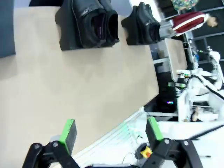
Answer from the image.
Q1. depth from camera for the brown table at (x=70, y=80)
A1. Around 45.5 cm

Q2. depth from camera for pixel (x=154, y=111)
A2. Around 220.3 cm

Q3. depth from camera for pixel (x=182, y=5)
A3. Around 191.9 cm

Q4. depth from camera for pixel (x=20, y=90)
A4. Around 32.2 cm

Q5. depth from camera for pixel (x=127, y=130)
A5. Around 87.2 cm

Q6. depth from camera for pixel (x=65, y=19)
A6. Around 37.0 cm

